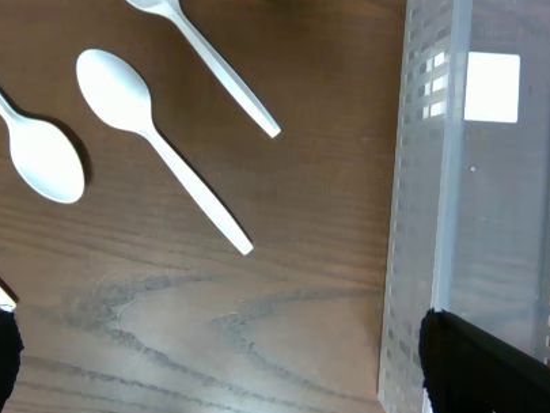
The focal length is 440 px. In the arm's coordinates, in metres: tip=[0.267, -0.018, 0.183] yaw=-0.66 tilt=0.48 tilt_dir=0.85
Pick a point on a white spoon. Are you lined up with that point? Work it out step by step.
White spoon: pixel (46, 163)
Going straight down, the gripper lands at: (204, 235)
Error right in the picture ≈ -0.103 m
Error up in the picture ≈ 0.046 m
Picture right, in the arm's axes = (cos(yaw), sin(yaw)) = (cos(-0.66), sin(-0.66)) = (0.790, -0.613)
Picture up, in the arm's axes = (-sin(yaw), cos(yaw)) = (0.613, 0.790)
Move = error right · picture right + error up · picture up = -0.103 · (0.790, -0.613) + 0.046 · (0.613, 0.790) = (-0.053, 0.099) m
New position = tip + move = (0.267, -0.018) + (-0.053, 0.099) = (0.214, 0.081) m
Length of the move = √((-0.053)² + 0.099²) = 0.112 m
Lined up (within 0.02 m)? 0.112 ≥ 0.02, so no
